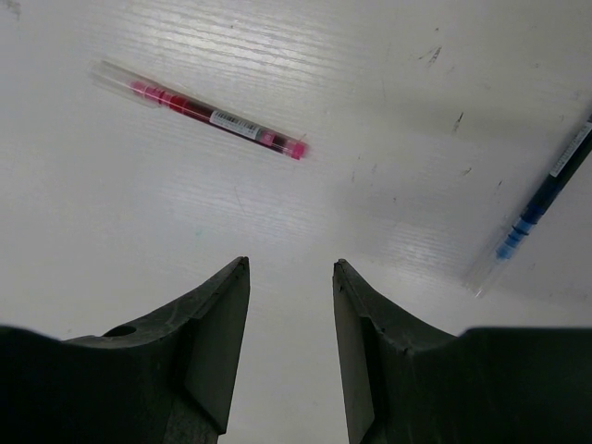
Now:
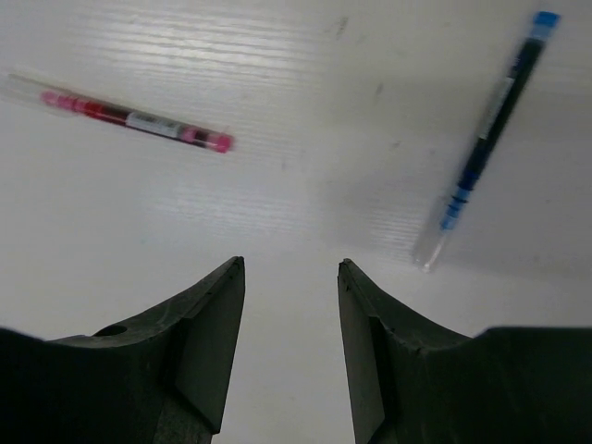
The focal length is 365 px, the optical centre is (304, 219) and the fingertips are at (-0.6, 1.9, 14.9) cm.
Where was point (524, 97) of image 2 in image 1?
out of view
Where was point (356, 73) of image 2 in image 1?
[441, 100]
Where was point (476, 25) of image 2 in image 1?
[567, 69]
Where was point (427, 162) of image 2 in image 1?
[493, 192]
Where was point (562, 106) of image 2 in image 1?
out of view
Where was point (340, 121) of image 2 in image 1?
[417, 143]
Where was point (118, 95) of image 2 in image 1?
[204, 93]
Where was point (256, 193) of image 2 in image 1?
[321, 201]
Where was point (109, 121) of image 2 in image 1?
[192, 117]
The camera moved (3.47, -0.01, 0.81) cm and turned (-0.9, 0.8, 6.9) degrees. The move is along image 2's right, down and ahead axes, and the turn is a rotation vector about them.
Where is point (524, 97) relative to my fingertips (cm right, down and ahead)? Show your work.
Same point in image 1: out of view, so can't triangulate
Depth ≈ 17.4 cm
Right of the camera ≈ 10.7 cm
Down from the camera ≈ -5.9 cm
From the fingertips = (right, down, depth) - fingertips = (10.7, -5.9, 17.4) - (-0.6, 1.9, 14.9) = (11.3, -7.8, 2.5) cm
Between the fingers? no
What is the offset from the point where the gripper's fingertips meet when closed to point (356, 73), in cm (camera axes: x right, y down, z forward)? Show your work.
Same point in image 1: (441, 100)
Lens distortion: small
Without the rotation = (441, 100) rotated by (0.9, -0.8, -6.9) degrees = (420, 79)
Shift in x = 420 - 356 = 64 px
Pixels from centre = 420 - 304 = 116 px
Depth = (focal length * move right - pixels from centre * move ahead) / shift = (365 * 3.47 - 116 * 0.81) / 64 = (1266.55 - 93.96) / 64 = 1172.59 / 64 = 18.3 cm
Right of the camera = (x - centre x) * depth / focal length = (356 - 304) * 18.3 / 365 = 2.6 cm
Down from the camera = (y - centre y) * depth / focal length = (73 - 219) * 18.3 / 365 = -7.3 cm
From the fingertips = (right, down, depth) - fingertips = (2.6, -7.3, 18.3) - (-0.6, 1.9, 14.9) = (3.2, -9.2, 3.4) cm
Between the fingers? no
